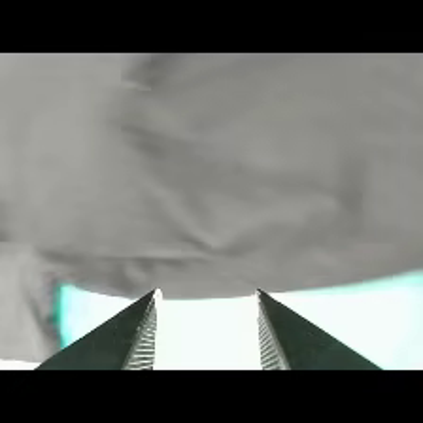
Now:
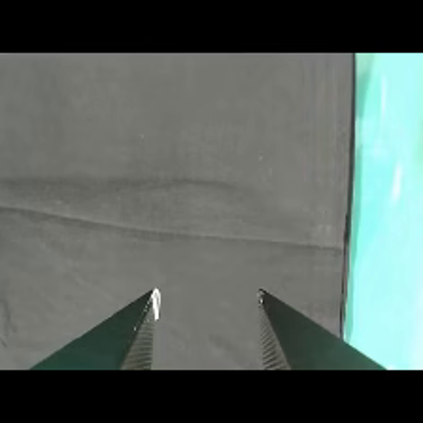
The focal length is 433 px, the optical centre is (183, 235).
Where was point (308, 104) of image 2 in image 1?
out of view
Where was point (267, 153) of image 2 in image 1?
out of view
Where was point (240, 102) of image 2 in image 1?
out of view
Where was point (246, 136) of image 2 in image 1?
out of view
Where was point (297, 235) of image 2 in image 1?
out of view
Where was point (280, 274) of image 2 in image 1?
out of view
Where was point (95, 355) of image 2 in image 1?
on the gripper
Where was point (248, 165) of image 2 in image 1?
out of view
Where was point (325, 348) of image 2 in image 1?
on the gripper
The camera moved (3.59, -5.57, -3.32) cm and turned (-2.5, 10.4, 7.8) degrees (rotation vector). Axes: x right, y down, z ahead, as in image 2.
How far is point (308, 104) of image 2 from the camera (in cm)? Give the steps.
Match in image 1: out of view, so can't triangulate
Depth by eye: about 29.5 cm
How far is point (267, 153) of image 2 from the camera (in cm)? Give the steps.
Match in image 1: out of view, so can't triangulate
Depth by eye: about 31.2 cm
